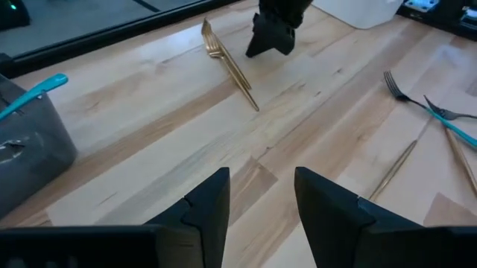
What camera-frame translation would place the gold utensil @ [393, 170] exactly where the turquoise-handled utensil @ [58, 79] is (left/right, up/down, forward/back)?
Left: 350 mm, up: 94 mm and back: 55 mm

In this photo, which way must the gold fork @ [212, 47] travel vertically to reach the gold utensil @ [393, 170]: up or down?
Down

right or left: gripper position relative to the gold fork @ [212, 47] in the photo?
Right

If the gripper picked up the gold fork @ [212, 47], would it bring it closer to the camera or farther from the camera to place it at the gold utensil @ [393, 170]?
Closer

